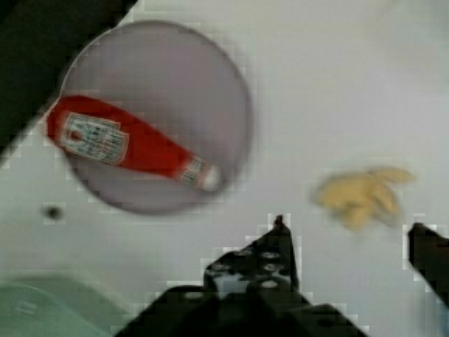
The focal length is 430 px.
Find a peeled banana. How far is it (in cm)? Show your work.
Position in the image: (361, 195)
Endpoints: (360, 173), (374, 214)
Span in pixels = √((374 − 360)² + (214 − 173)²) = 43 px
Actual span ≈ 5.7 cm
Depth = focal length × actual span / span in pixels = 430 × 5.7 / 43 = 57.0 cm
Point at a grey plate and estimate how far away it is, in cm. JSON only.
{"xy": [169, 69], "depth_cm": 55.5}
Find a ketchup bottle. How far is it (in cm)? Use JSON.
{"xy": [129, 148], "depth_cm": 52.5}
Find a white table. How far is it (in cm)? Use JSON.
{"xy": [400, 84], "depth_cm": 57.6}
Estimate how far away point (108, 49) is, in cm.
55.3
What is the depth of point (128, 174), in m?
0.564
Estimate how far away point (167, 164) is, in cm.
53.0
